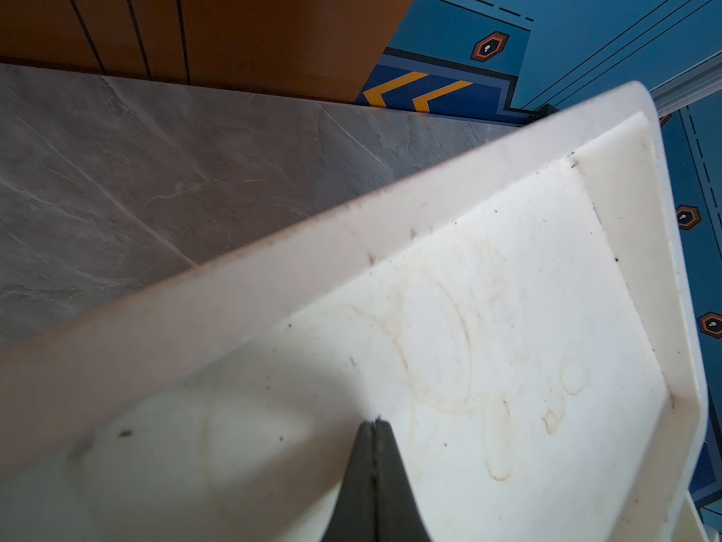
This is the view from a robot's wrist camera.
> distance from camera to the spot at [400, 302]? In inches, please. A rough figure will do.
Approx. 4 in
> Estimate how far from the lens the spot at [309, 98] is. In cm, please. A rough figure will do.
Approx. 39 cm
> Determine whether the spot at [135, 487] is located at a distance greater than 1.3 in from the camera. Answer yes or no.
Yes
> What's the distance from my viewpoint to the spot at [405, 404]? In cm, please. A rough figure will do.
Approx. 10 cm
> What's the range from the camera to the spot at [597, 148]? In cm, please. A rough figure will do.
Approx. 14 cm
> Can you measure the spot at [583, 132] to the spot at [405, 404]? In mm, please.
Approx. 114 mm
